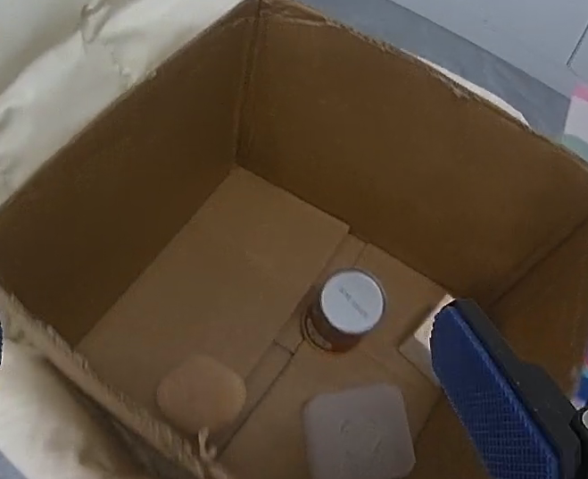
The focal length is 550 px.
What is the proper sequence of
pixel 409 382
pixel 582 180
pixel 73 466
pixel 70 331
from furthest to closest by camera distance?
pixel 409 382 → pixel 70 331 → pixel 582 180 → pixel 73 466

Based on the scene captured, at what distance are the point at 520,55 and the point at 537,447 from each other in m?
1.380

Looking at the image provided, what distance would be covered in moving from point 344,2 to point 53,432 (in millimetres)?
1294

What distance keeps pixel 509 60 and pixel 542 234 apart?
1058mm

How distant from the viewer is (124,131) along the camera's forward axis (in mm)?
319

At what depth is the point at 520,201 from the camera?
0.386m

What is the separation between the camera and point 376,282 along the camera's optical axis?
43.9 centimetres

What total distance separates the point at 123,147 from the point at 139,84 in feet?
0.147

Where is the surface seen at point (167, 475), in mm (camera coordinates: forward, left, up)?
(378, 88, -180)

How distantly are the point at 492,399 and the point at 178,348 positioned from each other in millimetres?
385

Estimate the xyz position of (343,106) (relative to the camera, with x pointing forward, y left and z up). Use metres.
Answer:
(0.412, -0.040, 0.100)

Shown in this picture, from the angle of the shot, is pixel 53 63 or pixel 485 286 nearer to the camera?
pixel 53 63

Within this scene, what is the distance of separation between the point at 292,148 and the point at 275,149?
19mm

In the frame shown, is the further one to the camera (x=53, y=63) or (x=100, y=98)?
(x=100, y=98)

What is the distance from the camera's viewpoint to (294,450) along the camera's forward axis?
422 mm

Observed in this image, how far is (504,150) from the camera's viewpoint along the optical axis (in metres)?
0.361

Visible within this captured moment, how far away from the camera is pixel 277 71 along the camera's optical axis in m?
0.418

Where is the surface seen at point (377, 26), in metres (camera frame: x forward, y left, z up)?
(1.302, -0.223, 0.527)

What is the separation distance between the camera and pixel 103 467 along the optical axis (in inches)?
12.28

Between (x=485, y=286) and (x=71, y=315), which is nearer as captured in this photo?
(x=71, y=315)

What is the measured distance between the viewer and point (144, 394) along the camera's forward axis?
42.5cm

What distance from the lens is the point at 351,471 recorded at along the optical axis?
1.313 feet

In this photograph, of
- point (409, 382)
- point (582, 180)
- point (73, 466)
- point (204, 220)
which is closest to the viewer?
point (73, 466)
